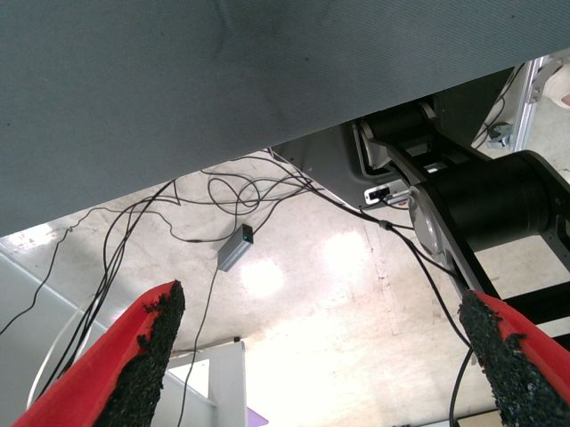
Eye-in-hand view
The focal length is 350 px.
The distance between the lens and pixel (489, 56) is 0.185 m.
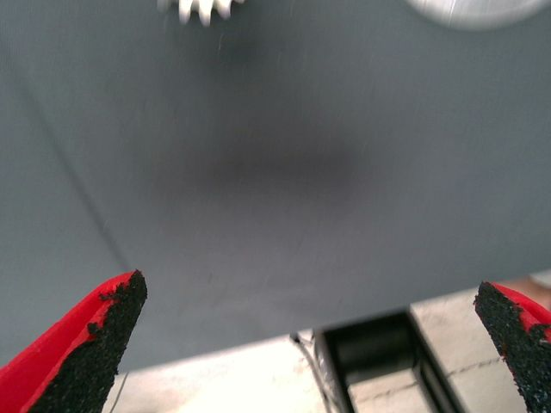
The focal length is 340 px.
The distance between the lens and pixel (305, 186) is 0.198 m.
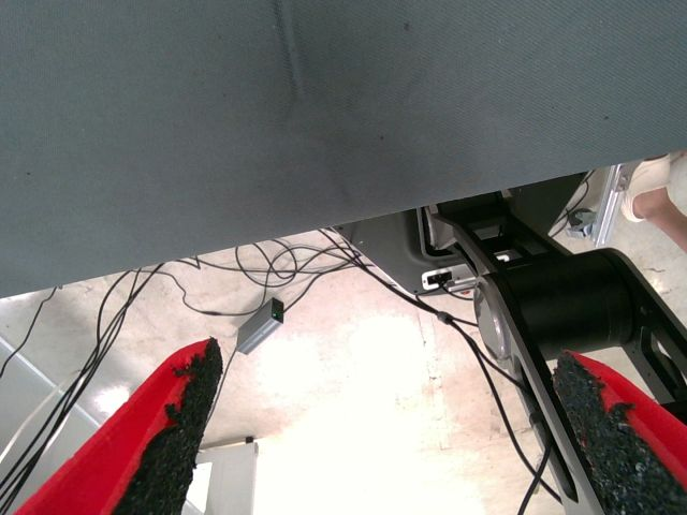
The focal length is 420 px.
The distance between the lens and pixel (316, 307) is 1.504 m.
